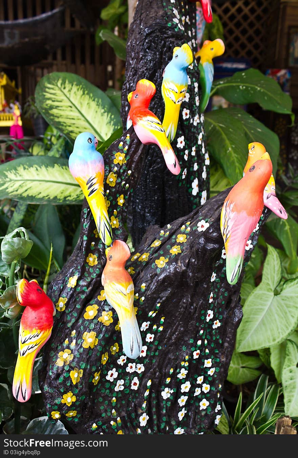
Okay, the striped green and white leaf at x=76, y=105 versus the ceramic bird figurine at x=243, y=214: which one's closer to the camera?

The ceramic bird figurine.

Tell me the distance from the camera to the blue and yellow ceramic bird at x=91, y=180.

Roughly 77.5 cm.

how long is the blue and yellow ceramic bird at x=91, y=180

Roughly 16.1 cm.

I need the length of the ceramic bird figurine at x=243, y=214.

Roughly 17.7 cm.

